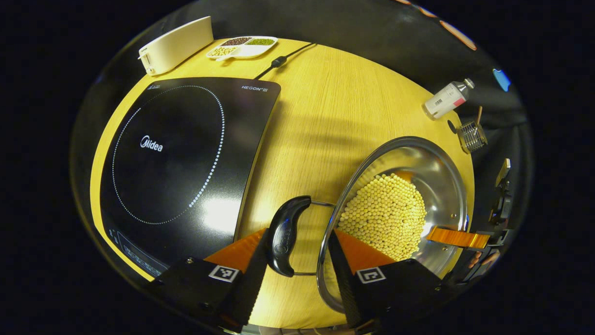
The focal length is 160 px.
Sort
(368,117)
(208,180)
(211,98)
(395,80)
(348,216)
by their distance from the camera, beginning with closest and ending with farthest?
1. (208,180)
2. (211,98)
3. (348,216)
4. (368,117)
5. (395,80)

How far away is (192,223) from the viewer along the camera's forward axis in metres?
0.12

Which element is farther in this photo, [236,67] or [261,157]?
[236,67]

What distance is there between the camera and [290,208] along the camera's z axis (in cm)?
10.9

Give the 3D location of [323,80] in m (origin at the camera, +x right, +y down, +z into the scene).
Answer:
(0.048, -0.186, 0.246)

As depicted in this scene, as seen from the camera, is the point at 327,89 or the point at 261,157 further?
the point at 327,89

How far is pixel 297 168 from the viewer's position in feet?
0.63

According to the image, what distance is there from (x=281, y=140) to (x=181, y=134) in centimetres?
12.7

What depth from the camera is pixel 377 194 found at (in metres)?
0.20

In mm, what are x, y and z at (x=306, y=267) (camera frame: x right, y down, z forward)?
(10, 147, 162)

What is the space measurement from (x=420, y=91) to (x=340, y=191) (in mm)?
456

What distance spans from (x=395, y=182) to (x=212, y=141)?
0.25 metres

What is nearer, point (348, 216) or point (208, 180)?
point (208, 180)

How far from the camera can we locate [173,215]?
0.368ft

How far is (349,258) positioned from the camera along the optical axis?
84 millimetres

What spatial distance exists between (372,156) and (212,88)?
0.676ft

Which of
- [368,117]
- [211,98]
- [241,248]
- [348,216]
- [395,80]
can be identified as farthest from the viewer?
[395,80]

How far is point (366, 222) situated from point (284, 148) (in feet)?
0.52

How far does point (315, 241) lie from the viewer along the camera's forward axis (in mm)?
173

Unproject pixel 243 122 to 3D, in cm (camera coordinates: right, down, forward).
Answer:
(-5.7, -5.3, 15.0)

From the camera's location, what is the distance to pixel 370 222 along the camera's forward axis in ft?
0.61

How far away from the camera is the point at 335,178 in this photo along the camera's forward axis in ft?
0.64

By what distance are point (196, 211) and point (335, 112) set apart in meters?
0.24
